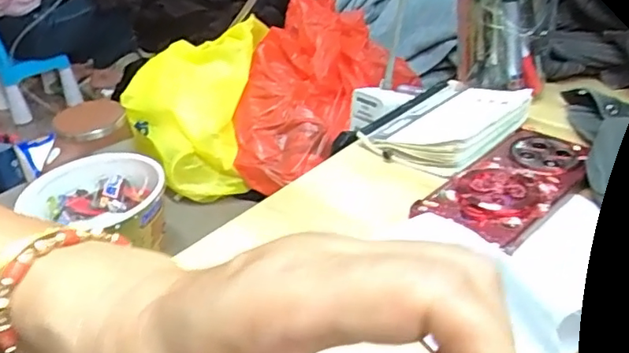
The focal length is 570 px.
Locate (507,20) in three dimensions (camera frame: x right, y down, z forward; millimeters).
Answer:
(175, -142, 517)

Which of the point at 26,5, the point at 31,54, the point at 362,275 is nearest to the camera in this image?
the point at 362,275

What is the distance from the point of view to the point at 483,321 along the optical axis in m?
0.125

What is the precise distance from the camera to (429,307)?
12.5cm

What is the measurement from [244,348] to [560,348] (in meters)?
0.228

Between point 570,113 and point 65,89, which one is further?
point 65,89

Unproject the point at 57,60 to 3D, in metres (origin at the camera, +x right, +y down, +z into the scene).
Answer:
(-0.941, -0.426, 2.085)

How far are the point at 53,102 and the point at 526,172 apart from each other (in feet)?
7.147

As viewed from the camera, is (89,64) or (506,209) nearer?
(506,209)

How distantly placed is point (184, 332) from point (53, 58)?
2167 mm

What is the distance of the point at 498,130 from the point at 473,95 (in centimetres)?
5.6

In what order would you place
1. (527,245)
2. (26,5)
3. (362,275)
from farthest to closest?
(26,5) > (527,245) > (362,275)

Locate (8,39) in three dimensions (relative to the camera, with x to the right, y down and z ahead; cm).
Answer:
(-114.0, -51.2, 211.7)

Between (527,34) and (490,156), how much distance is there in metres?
0.140

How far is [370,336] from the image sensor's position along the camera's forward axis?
13.3 cm

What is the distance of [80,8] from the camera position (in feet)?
6.798

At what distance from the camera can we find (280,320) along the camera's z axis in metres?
0.134

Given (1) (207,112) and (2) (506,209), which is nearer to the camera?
(2) (506,209)

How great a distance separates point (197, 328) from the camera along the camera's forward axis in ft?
0.475

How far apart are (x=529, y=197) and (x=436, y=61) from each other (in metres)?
0.517

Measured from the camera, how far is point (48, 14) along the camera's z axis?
6.720 feet

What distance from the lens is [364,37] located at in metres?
0.763

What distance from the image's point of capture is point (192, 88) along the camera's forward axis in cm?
72.9
